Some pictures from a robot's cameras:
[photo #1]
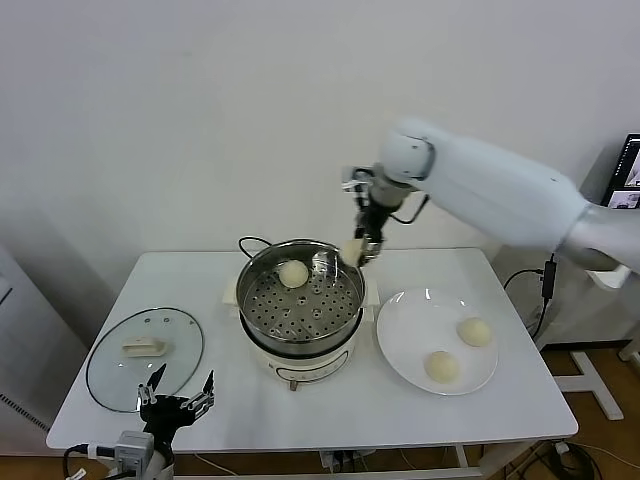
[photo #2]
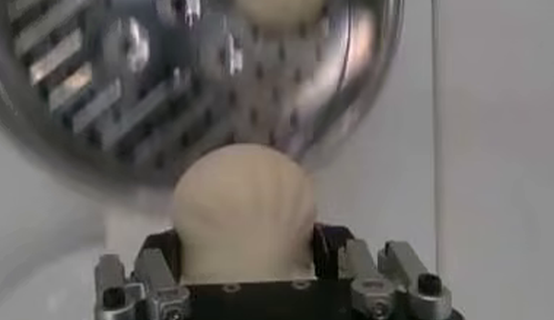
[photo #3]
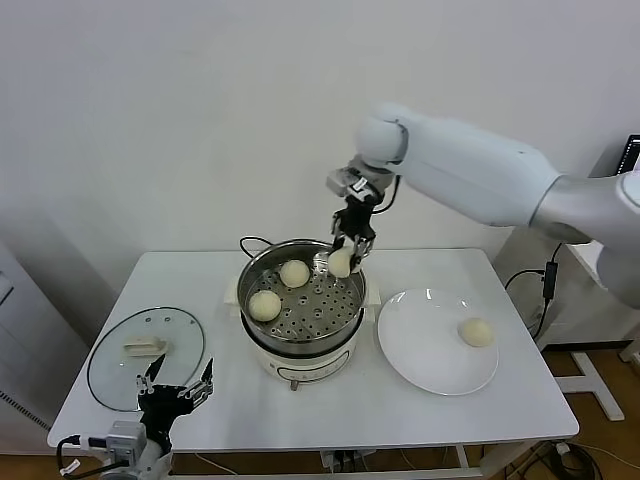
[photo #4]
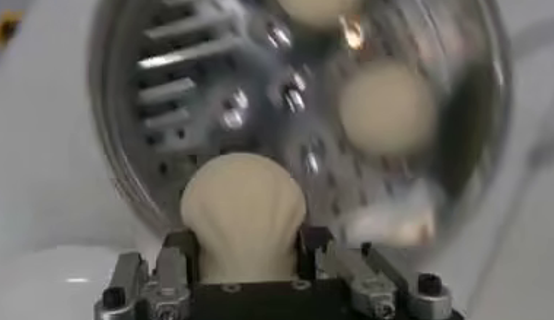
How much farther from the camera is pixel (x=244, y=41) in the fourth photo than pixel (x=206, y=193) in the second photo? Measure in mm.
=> 167
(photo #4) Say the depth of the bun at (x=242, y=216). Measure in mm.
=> 215
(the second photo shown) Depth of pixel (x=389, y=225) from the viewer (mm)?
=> 578
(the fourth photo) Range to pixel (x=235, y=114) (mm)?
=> 389
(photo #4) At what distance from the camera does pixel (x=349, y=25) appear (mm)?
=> 407
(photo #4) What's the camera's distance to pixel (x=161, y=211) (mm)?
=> 337
